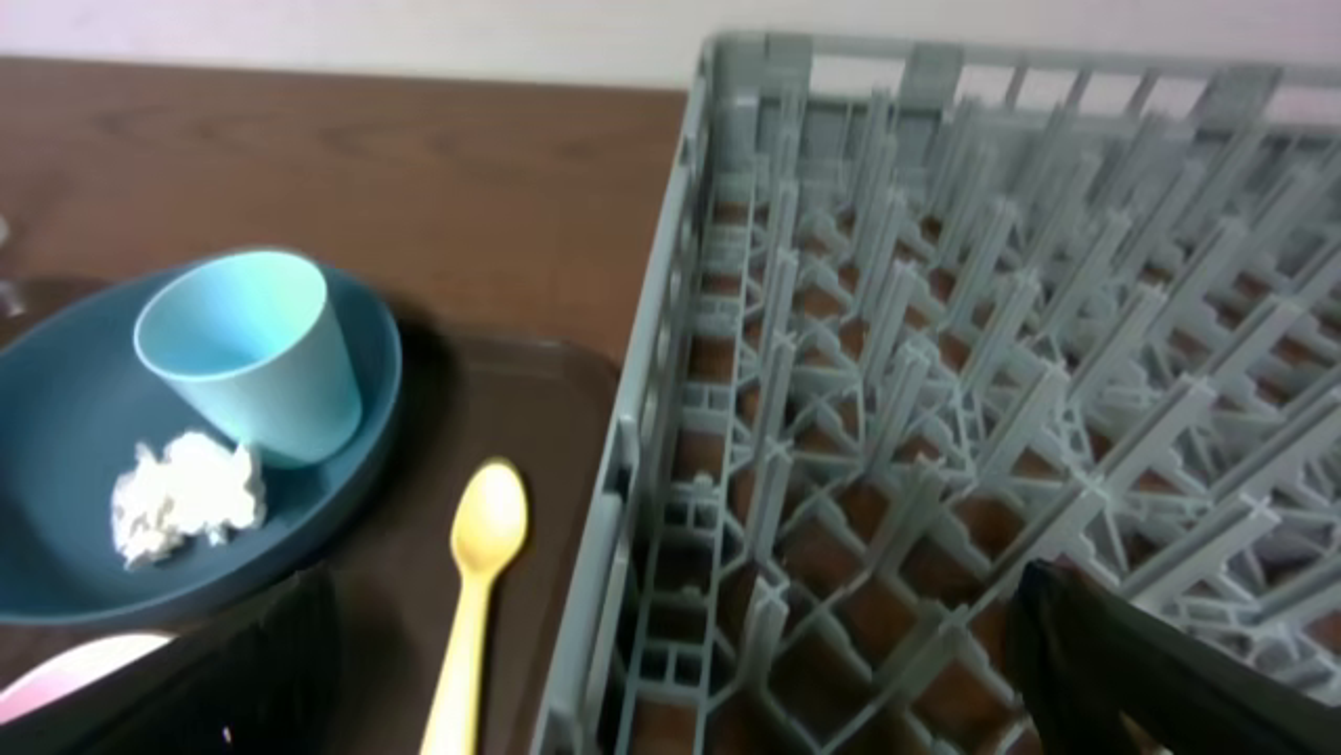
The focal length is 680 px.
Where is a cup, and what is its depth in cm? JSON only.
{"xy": [239, 338], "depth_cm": 31.6}
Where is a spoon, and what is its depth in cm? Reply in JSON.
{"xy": [491, 510], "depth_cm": 31.2}
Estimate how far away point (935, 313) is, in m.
0.392
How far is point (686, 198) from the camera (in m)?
0.334
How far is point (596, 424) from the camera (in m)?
0.355
